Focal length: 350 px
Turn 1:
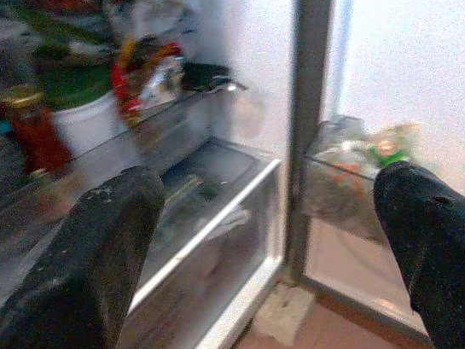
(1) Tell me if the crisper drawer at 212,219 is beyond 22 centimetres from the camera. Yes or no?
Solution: yes
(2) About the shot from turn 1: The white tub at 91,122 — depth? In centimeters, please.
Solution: 43.3
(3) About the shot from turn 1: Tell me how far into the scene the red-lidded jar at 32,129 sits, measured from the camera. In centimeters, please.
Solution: 37.5
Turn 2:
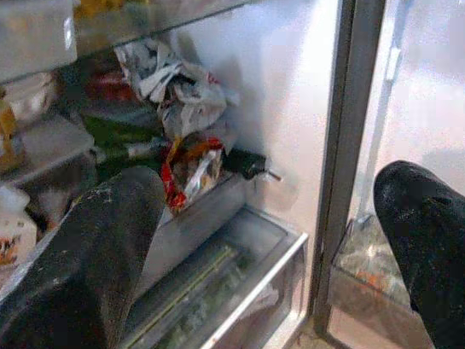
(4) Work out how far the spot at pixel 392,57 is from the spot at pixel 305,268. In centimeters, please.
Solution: 45.2
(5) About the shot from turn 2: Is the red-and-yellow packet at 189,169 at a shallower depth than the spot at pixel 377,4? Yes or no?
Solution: no
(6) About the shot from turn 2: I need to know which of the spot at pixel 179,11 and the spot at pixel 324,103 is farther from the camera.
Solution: spot at pixel 324,103
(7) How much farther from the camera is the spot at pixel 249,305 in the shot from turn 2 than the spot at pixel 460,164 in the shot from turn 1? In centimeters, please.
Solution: 13.6
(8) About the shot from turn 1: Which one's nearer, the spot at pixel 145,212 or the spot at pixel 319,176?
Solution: spot at pixel 145,212
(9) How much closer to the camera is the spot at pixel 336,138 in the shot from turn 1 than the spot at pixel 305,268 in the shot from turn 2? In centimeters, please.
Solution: 24.8
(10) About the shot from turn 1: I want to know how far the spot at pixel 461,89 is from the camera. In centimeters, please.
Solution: 36.1
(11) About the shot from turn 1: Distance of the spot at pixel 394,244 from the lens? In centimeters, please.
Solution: 8.7
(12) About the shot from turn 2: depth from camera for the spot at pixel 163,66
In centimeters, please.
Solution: 51.8
